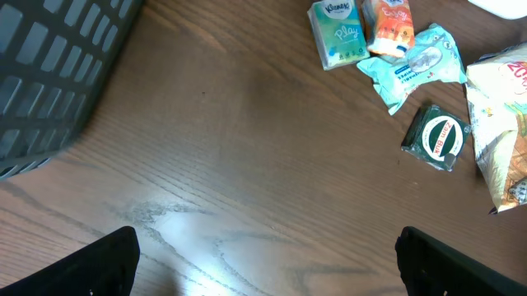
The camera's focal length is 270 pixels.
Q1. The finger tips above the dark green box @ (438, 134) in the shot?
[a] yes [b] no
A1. [b]

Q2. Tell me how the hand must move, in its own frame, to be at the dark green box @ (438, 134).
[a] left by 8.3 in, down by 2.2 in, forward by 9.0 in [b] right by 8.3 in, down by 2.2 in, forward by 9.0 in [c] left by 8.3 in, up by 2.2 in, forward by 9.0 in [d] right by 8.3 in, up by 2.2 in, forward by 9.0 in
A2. [b]

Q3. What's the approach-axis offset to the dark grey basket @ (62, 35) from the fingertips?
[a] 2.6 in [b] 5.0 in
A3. [b]

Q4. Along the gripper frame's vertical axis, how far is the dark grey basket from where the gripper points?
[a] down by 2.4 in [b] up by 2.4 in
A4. [b]

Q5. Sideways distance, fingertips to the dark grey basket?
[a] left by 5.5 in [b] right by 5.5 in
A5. [a]

